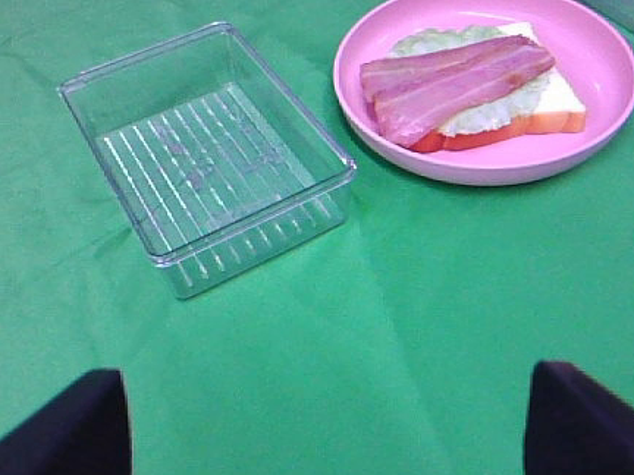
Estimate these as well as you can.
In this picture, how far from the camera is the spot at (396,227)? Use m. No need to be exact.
Close to 0.46 m.
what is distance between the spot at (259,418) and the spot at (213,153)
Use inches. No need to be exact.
It's about 8 in.
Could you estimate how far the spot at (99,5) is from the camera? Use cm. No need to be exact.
It's 66 cm away.
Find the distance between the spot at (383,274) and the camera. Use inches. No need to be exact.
Maybe 17 in.
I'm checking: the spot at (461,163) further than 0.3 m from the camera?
yes
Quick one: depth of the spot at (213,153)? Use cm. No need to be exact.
That's 52 cm.
